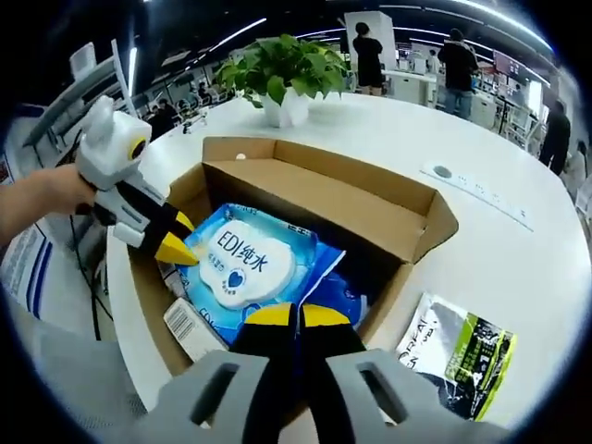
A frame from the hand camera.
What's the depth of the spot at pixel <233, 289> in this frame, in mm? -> about 146 millimeters
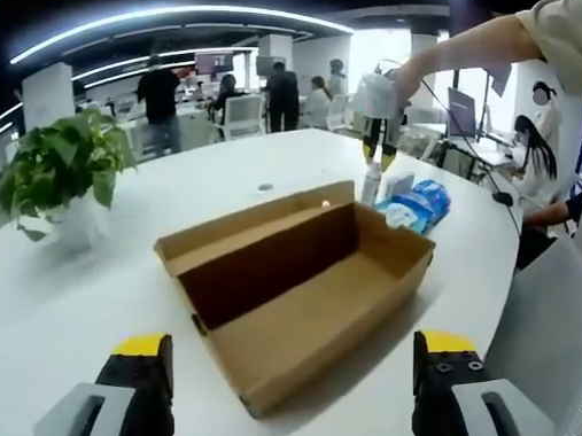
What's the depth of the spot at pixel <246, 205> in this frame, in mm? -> about 554 millimeters
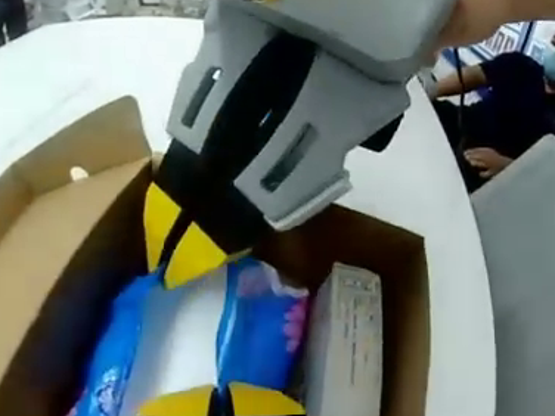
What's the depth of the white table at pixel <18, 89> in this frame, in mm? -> about 377 millimeters
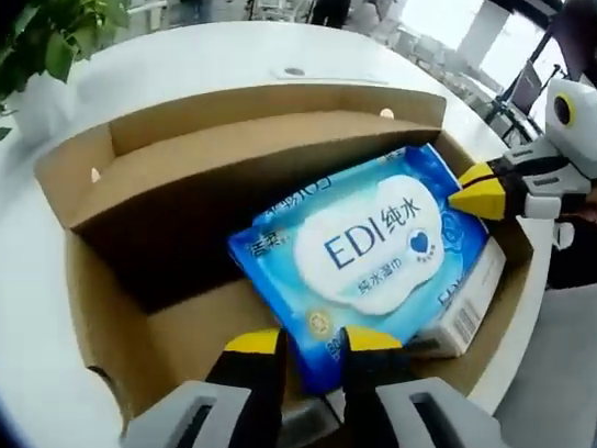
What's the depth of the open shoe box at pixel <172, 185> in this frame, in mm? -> about 94 millimeters
